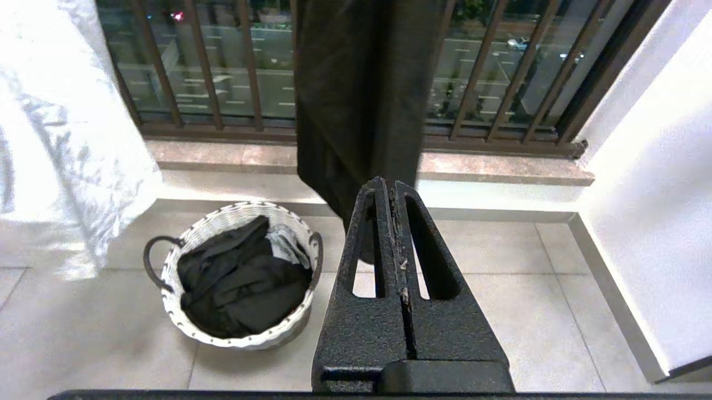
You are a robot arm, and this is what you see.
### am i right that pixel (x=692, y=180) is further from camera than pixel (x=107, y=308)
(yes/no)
No

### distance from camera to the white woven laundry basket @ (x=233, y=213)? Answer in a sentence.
It's about 95.7 cm away.

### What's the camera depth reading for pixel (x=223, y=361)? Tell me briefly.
102.9 cm, roughly.

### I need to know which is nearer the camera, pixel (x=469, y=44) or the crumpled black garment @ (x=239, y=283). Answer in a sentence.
The closer one is the crumpled black garment @ (x=239, y=283).

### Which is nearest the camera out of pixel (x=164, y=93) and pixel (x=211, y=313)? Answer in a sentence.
Pixel (x=211, y=313) is closest.

